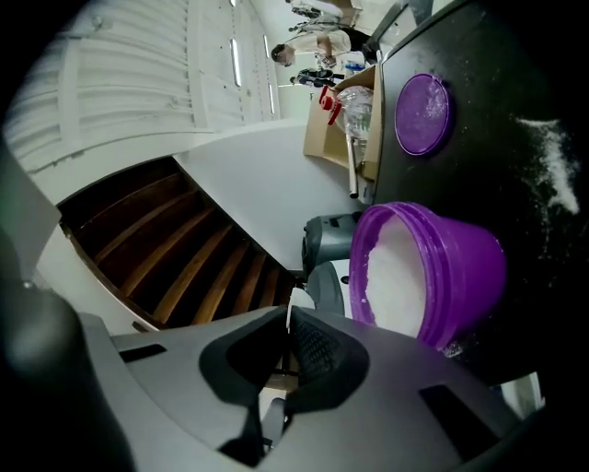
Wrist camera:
Can you measure the spot at pixel column 254, row 175 to the spot at pixel column 190, row 135? I need it in centimeters. Roughly is fine. Don't use digits.
=> ninety-nine centimetres
Identify the one closer to the camera: the spot at pixel column 306, row 144 or the spot at pixel column 212, row 122.
=> the spot at pixel column 306, row 144
Out of the spot at pixel column 289, row 290 and the spot at pixel column 305, row 164, which one is the farther away?
=> the spot at pixel column 289, row 290
please estimate depth for the spot at pixel column 190, row 135
I need it in centimeters. Roughly is fine. Don't use digits.
=> one hundred seventeen centimetres
Between the spot at pixel column 373, row 203 and the spot at pixel column 254, row 175, which is further from where the shot was taken?
=> the spot at pixel column 254, row 175
